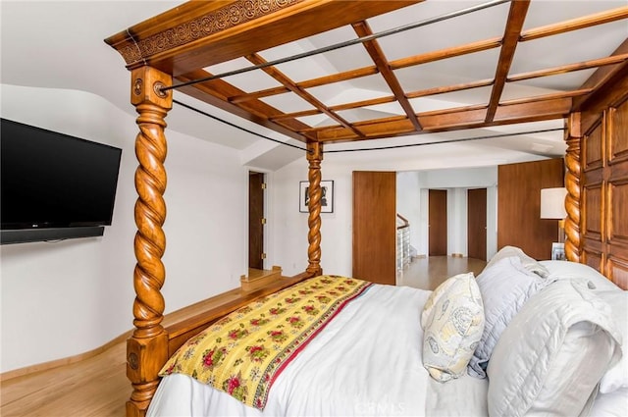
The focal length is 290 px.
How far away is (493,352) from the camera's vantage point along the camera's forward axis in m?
1.14

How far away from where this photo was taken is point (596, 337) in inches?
32.5

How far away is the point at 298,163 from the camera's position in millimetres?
5387

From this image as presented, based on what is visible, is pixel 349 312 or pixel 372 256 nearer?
pixel 349 312

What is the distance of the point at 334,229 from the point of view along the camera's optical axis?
17.0ft

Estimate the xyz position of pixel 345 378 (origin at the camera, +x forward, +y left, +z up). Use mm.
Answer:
(1130, -122, -652)

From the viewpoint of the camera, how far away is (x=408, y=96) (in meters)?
1.71

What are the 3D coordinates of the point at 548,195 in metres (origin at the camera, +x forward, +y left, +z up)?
(3.05, -2.43, 0.13)

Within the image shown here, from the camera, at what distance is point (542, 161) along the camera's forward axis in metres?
3.76

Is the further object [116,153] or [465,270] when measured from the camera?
[465,270]

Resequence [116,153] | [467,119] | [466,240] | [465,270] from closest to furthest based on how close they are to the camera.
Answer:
[467,119], [116,153], [465,270], [466,240]

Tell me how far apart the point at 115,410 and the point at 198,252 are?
221 centimetres

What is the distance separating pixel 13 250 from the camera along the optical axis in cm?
232

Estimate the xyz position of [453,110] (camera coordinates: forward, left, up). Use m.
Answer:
(2.17, -1.03, 0.73)

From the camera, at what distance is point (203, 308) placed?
3.99m

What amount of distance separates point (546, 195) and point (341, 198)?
9.27 feet

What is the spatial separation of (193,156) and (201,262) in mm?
1455

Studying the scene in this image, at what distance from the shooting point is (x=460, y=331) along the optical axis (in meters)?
1.19

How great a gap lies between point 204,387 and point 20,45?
2528 mm

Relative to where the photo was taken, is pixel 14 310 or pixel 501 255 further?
pixel 14 310

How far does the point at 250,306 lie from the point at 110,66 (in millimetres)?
2223

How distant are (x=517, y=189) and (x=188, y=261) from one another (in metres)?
4.50

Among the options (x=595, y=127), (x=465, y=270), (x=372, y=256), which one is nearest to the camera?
(x=595, y=127)
